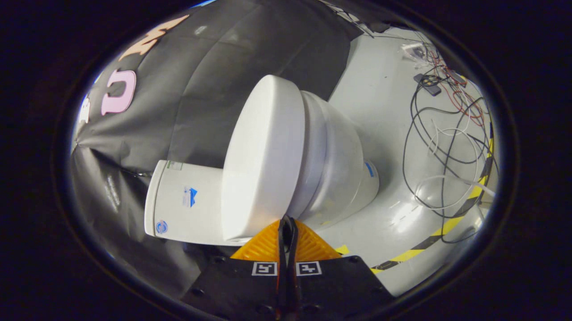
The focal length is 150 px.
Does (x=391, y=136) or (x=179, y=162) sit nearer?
(x=391, y=136)

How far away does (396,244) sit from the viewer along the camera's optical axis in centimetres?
25.8

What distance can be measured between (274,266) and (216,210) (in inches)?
17.55

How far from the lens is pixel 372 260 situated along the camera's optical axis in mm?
293

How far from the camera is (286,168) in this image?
11.8 cm

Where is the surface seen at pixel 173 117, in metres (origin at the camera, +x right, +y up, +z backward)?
(-0.512, 0.230, -0.492)

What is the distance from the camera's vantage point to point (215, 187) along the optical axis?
1.573 ft

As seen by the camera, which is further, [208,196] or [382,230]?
[208,196]

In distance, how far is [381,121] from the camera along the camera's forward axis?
0.441 meters

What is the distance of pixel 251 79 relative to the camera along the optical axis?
52.4 centimetres

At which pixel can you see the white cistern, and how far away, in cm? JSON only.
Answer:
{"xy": [187, 201], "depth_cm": 39.1}

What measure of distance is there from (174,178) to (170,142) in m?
0.284

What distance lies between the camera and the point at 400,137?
367 mm

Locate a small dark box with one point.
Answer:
(427, 84)

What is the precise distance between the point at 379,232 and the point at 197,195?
1.998ft

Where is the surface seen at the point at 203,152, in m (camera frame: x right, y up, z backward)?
(-0.428, 0.052, -0.678)

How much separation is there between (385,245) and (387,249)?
0.020 m

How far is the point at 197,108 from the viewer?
1.707ft

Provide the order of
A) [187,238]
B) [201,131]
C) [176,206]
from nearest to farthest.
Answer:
[187,238] < [176,206] < [201,131]
